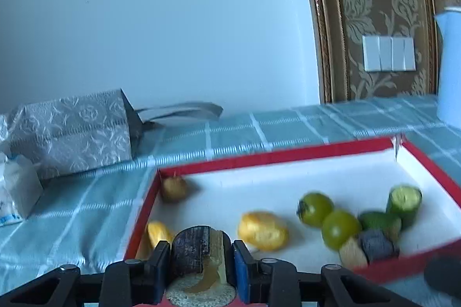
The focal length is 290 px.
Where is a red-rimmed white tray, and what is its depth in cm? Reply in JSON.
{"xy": [358, 172], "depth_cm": 31.9}
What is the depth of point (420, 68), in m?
0.595
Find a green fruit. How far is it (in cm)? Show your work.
Position in the image: (315, 207)
Endpoints: (303, 223), (324, 194)
Span in pixels = √((324 − 303)² + (223 − 194)²) = 36 px
Actual span ≈ 3.2 cm
Depth = focal length × actual span ÷ span in pixels = 290 × 3.2 ÷ 36 = 25.8 cm
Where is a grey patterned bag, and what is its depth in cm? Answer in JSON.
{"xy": [81, 133], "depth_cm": 45.6}
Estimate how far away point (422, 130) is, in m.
0.394
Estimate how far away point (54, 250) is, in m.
0.291
